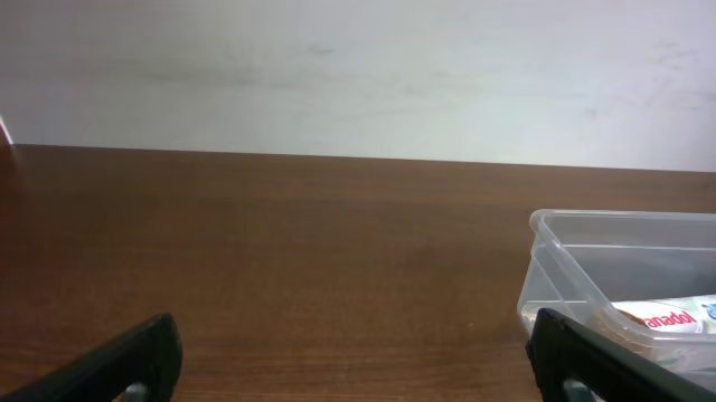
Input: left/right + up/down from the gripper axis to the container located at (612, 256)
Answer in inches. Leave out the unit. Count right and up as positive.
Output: (8.7, -4.2)
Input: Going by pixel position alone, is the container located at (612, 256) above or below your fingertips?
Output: above
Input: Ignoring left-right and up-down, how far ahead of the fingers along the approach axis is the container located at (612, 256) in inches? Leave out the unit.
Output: 7.5
